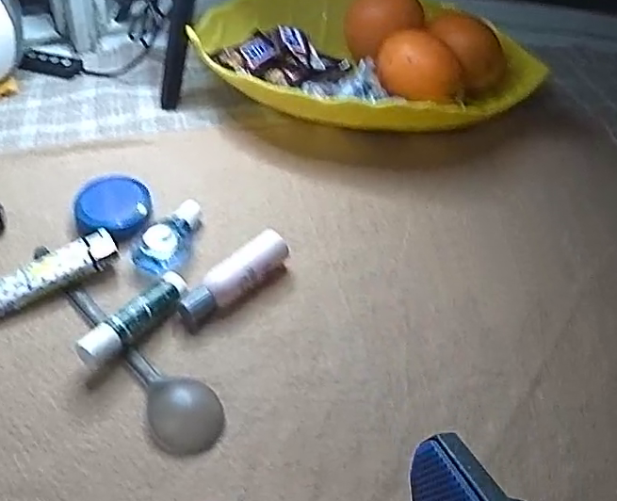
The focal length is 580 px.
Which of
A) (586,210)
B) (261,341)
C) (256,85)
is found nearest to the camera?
(261,341)

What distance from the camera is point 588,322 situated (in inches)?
13.75

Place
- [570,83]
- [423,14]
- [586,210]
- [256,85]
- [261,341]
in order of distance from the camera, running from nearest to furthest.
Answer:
[261,341] < [256,85] < [586,210] < [423,14] < [570,83]

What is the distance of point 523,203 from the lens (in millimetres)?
417

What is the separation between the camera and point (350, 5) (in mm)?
492

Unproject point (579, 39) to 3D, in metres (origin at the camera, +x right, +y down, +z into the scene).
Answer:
(0.366, -0.266, 0.665)

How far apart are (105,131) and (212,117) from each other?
3.29 inches

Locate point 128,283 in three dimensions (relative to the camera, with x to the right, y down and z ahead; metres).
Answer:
(-0.104, 0.019, 0.325)

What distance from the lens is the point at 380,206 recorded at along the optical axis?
39.4cm

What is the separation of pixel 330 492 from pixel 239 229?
0.175 meters

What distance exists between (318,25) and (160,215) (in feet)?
0.890

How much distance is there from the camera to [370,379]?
0.304m

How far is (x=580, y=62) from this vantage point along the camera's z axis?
615 millimetres

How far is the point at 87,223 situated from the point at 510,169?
0.319 m

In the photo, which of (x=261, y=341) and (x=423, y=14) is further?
(x=423, y=14)

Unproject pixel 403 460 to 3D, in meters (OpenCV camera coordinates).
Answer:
(0.051, 0.102, 0.274)

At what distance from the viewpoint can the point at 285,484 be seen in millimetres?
259

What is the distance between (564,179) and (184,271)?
316mm

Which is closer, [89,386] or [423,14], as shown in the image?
[89,386]

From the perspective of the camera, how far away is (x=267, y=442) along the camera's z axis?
0.893ft

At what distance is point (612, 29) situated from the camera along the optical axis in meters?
0.689

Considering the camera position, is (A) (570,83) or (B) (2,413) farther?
(A) (570,83)

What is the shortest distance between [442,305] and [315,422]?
0.363 feet
